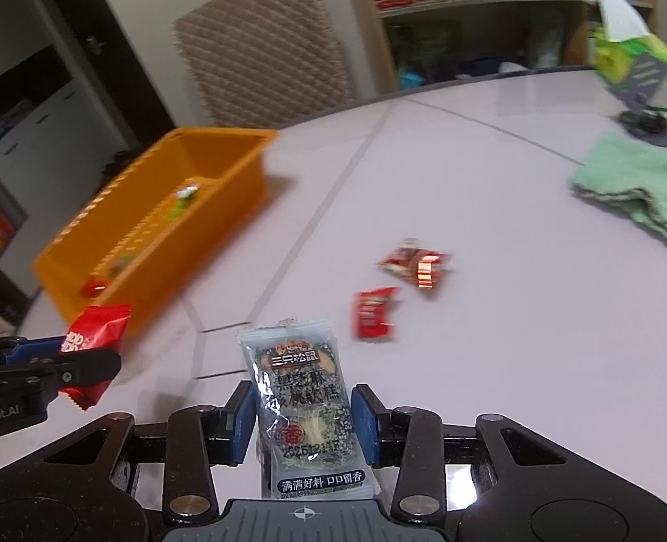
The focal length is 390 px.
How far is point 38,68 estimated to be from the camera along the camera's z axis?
1.910m

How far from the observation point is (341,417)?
0.425ft

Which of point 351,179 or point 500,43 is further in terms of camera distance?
point 500,43

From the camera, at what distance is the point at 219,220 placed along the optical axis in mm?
376

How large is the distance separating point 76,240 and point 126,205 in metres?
0.081

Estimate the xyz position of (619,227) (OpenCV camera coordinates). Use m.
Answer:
(0.244, -0.041, 0.267)

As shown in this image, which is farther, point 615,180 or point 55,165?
point 55,165

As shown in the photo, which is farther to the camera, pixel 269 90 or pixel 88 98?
pixel 88 98

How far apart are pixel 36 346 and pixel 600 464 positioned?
333mm

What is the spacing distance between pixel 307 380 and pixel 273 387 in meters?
0.012

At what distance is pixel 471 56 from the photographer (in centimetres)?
112.8

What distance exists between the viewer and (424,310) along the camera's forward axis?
0.272 meters

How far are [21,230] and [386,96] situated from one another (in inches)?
86.00

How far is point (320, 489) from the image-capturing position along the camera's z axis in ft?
0.370

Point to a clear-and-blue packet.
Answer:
(305, 408)

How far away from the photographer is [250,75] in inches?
39.48

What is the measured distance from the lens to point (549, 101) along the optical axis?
0.423 m

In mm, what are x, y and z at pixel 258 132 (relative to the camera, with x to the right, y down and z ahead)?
(-78, -149, 394)
